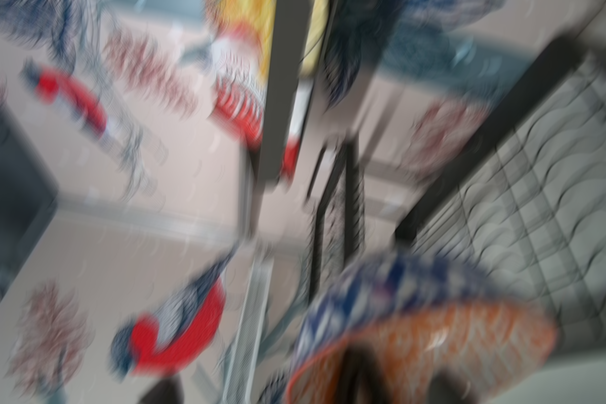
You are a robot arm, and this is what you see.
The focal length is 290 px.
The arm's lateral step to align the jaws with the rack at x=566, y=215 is twelve inches right.
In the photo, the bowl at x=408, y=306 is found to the right of the gripper.
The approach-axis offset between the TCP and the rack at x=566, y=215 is nine inches.
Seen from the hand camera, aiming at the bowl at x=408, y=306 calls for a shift up.
